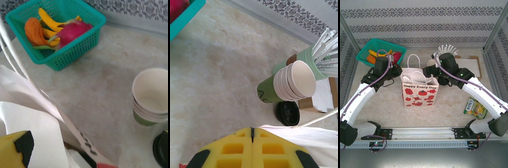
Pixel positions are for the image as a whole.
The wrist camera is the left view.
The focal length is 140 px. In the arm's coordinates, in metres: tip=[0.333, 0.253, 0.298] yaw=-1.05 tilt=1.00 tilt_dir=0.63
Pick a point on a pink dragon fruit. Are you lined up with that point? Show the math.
Pink dragon fruit: at (71, 29)
Spot straight below the gripper: (116, 159)
Error right in the picture ≈ -0.107 m
Error up in the picture ≈ 0.362 m
Picture right, in the arm's axes = (cos(yaw), sin(yaw)) = (cos(-1.05), sin(-1.05)) = (0.498, -0.867)
Picture up, in the arm's axes = (-sin(yaw), cos(yaw)) = (0.867, 0.498)
Move = error right × picture right + error up × picture up = -0.107 × (0.498, -0.867) + 0.362 × (0.867, 0.498) = (0.261, 0.273) m
Target = tip + move = (0.333, 0.253) + (0.261, 0.273) = (0.594, 0.526) m
Distance to move = √(0.261² + 0.273²) = 0.378 m
Lined up (within 0.02 m)? 0.378 ≥ 0.02, so no
